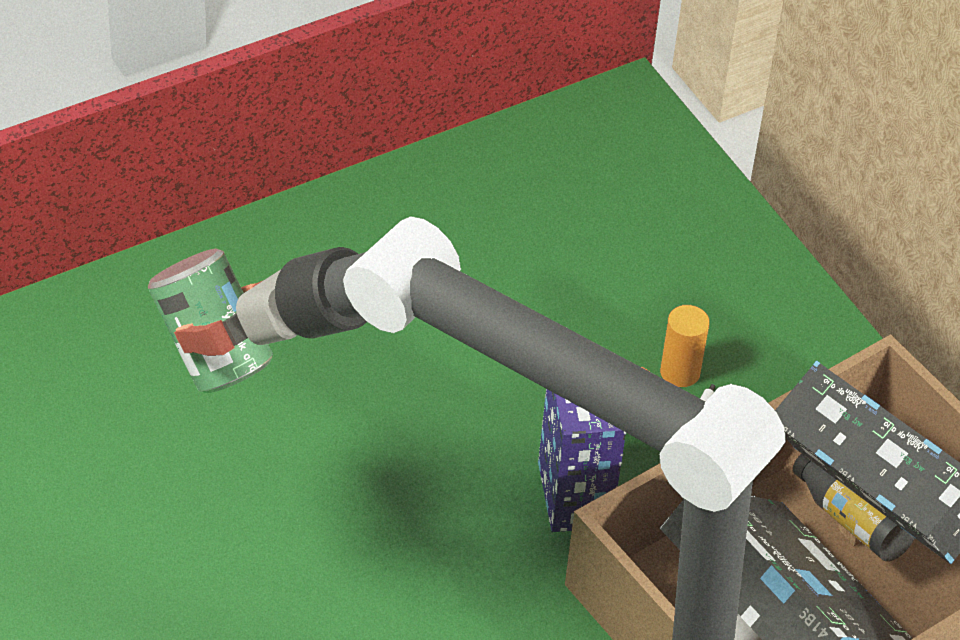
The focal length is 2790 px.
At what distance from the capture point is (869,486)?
263.5 cm

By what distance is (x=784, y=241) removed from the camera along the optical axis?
3045 millimetres

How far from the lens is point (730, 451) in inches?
81.23

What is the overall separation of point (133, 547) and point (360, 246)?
0.459 metres

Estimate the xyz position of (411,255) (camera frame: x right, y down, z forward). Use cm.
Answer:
(-5.5, -5.2, 225.5)

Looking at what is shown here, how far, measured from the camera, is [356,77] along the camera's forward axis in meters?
2.984

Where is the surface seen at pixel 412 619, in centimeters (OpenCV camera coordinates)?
(-6.5, 28.9, 269.6)

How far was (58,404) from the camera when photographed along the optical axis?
9.333 ft

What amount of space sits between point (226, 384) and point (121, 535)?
1.177 ft

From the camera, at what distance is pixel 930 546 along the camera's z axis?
2.636m

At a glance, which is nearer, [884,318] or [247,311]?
[247,311]

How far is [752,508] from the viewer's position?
2.671 metres

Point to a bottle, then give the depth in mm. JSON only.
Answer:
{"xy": [853, 512], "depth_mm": 2716}

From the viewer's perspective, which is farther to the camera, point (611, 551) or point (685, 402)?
point (611, 551)

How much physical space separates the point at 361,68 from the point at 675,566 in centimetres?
64.5

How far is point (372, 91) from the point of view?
3014 mm

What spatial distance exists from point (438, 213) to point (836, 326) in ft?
1.473

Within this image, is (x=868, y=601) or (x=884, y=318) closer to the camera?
(x=868, y=601)

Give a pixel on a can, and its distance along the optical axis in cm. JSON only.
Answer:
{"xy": [206, 303], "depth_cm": 243.0}
